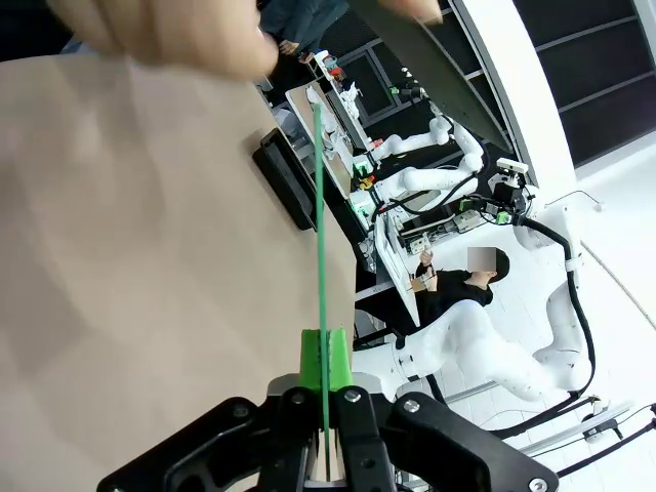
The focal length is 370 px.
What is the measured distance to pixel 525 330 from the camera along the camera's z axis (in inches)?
139.07

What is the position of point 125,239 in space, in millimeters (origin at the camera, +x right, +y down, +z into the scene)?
(-172, -10, 284)

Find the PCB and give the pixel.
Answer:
[320, 237]

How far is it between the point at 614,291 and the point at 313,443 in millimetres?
4089

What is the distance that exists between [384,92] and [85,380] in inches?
188.06

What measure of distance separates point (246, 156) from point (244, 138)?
0.043 meters

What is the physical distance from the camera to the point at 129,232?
0.956ft

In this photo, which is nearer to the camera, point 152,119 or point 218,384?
point 218,384

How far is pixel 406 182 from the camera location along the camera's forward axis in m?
1.841

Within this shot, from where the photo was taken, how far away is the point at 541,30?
3.625 meters

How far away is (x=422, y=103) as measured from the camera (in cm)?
435.0

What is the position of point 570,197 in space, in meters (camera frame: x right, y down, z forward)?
(3.567, -0.797, 4.622)

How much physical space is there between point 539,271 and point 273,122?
4.197m

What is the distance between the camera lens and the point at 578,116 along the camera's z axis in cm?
423.4

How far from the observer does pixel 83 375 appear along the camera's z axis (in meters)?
0.197

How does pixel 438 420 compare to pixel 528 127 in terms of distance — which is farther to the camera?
pixel 528 127

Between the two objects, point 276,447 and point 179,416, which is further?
point 179,416

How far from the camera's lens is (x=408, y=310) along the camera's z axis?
7.031 feet
